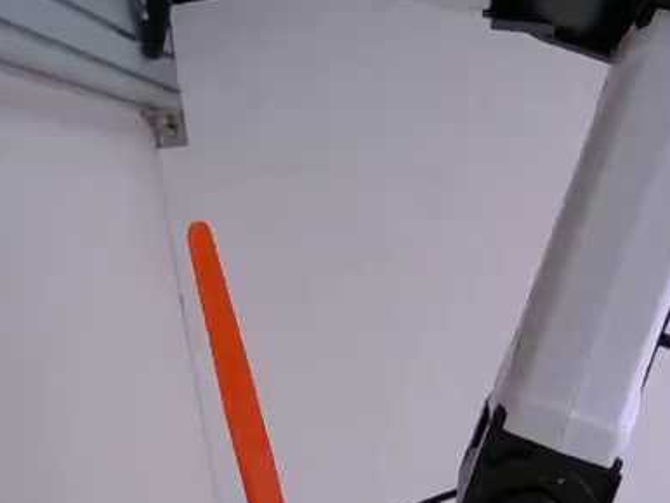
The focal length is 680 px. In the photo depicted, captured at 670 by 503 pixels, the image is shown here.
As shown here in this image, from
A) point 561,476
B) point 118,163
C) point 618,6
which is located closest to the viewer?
point 561,476

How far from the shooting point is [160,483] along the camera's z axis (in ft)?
2.39

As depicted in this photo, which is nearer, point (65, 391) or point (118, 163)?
point (65, 391)

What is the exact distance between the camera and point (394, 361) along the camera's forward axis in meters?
0.81

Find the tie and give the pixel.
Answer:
(249, 443)

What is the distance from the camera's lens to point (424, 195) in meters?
0.79

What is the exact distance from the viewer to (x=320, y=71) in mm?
803

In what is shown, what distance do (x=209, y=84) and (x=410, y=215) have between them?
0.28m

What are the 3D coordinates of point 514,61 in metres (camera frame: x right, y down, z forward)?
(0.201, -0.212, 0.762)

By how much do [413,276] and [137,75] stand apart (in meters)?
0.36

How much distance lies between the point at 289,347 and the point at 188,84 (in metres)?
0.33

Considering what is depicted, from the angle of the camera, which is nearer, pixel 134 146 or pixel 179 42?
pixel 134 146

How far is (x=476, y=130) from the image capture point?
2.539ft

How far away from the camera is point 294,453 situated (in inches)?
32.94

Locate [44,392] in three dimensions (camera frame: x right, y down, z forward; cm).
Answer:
(-23.1, 11.4, 56.4)

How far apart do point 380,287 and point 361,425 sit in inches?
6.82

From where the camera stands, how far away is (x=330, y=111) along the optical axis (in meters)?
0.80

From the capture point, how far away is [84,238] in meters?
0.66
